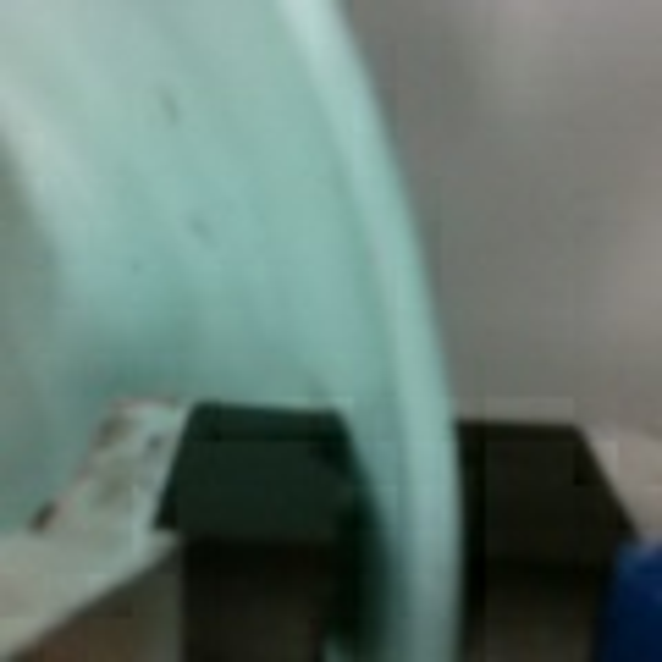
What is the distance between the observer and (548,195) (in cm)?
9.4

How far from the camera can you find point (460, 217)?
9.5 cm

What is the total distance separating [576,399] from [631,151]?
2.9 cm

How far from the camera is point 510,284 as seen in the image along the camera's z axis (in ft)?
0.32

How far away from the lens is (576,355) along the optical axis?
0.326ft

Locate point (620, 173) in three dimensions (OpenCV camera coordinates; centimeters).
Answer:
(2.9, -2.0, 9.4)

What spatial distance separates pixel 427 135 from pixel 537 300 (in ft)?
0.07

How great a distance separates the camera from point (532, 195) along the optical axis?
9.4 cm

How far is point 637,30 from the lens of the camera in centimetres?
9.0

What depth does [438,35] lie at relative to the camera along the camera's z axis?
0.09 meters

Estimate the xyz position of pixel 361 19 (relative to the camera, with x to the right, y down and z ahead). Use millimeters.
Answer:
(0, -36, 90)

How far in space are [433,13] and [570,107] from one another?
0.02m

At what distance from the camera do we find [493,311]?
98mm

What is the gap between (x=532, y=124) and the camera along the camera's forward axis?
92mm

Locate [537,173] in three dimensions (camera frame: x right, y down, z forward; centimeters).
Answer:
(2.0, -2.0, 9.4)

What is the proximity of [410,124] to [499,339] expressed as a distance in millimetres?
27
